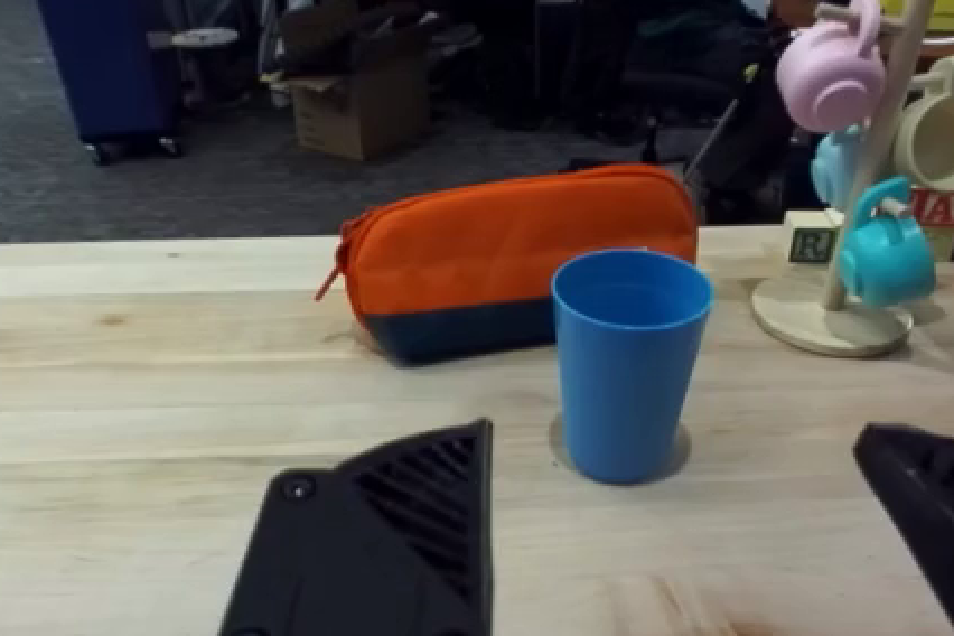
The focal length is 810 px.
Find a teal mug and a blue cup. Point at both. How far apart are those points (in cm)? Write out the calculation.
Teal mug: at (885, 260), depth ≈ 46.6 cm
Blue cup: at (630, 292), depth ≈ 42.0 cm
Gap in the image plane ≈ 15.5 cm
Depth gap = 46.6 - 42.0 = 4.6 cm
Straight-line distance = √(gap in the image plane² + depth gap²) = √(15.5² + 4.6²) = 16.2 cm
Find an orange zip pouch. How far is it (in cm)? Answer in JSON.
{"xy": [451, 256], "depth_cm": 48.8}
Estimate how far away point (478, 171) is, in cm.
260.0
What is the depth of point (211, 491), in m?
0.398
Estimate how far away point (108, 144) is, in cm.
283.9
